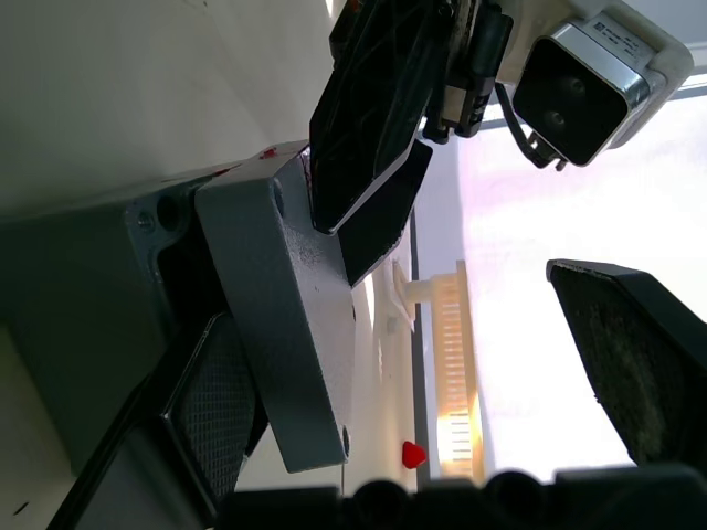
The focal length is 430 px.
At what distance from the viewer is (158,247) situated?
87mm

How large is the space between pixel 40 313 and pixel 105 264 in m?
0.020

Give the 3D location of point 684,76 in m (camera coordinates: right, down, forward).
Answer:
(0.103, -0.060, 0.132)

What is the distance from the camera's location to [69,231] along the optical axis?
82mm

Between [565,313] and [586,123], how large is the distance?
86 mm

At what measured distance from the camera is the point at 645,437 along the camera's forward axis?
0.229 ft

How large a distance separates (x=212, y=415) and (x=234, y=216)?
0.035 metres

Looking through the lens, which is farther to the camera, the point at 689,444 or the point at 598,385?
the point at 598,385

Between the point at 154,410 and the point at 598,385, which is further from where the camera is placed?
the point at 598,385

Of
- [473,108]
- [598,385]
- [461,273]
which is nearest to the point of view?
[598,385]

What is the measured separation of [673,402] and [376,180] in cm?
7.0

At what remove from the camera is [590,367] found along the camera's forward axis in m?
0.086

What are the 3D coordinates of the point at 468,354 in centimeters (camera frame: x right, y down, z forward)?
(15.4, 12.2, 58.2)

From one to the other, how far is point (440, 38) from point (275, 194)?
67mm

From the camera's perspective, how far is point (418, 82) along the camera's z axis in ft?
0.341

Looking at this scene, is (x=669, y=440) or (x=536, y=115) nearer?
(x=669, y=440)

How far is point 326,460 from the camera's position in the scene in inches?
3.87

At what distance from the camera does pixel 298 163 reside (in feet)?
0.325

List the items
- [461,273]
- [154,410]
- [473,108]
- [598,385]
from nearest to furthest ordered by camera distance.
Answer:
1. [154,410]
2. [598,385]
3. [473,108]
4. [461,273]

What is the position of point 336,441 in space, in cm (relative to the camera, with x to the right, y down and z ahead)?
(-0.4, 3.9, 9.6)

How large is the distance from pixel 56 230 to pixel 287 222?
0.046 m

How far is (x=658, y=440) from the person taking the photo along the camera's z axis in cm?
6.7

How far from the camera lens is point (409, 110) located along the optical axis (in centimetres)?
10.3
